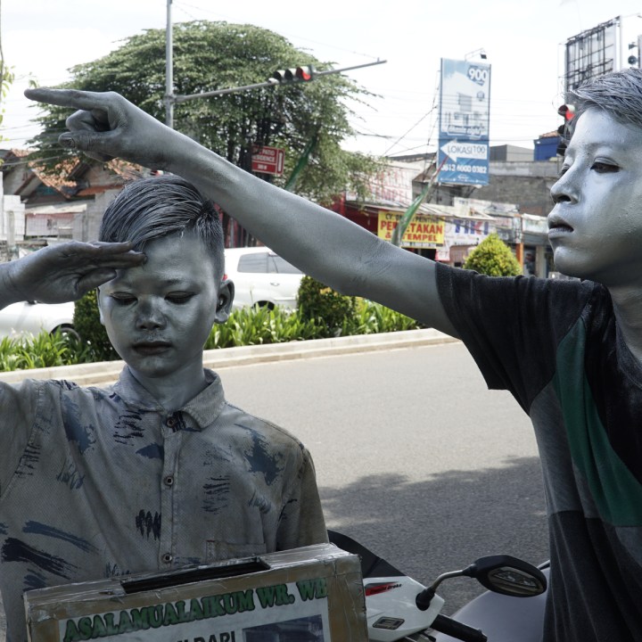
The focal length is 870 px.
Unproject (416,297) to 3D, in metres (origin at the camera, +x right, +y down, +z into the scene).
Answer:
(0.17, -0.04, 1.53)

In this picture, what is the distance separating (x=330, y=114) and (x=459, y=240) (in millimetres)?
6687

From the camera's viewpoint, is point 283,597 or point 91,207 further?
point 91,207

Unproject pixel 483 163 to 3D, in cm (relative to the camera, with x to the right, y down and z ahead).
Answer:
(523, -505, 2809)

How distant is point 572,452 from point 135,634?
74 cm

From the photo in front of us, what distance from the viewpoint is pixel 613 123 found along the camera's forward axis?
140 centimetres

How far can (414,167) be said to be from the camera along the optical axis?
31.6 meters

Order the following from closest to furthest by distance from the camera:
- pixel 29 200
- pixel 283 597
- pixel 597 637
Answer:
pixel 283 597, pixel 597 637, pixel 29 200

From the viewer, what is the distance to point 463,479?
5887 mm

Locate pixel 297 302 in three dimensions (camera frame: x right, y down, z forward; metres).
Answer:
(-0.34, -0.26, 12.55)

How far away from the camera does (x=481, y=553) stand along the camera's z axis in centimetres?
454

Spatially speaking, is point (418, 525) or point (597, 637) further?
point (418, 525)

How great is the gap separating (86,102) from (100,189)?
32141 mm

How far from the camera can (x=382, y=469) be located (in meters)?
6.09

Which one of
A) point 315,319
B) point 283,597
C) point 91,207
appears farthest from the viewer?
point 91,207

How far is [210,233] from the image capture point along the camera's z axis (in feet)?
5.55

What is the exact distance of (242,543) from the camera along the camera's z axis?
153 centimetres

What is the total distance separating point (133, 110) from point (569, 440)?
90 cm

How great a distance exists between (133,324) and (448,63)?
2735 cm

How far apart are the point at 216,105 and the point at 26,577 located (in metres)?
26.0

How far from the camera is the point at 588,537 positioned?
55.6 inches

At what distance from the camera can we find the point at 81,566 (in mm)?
1444
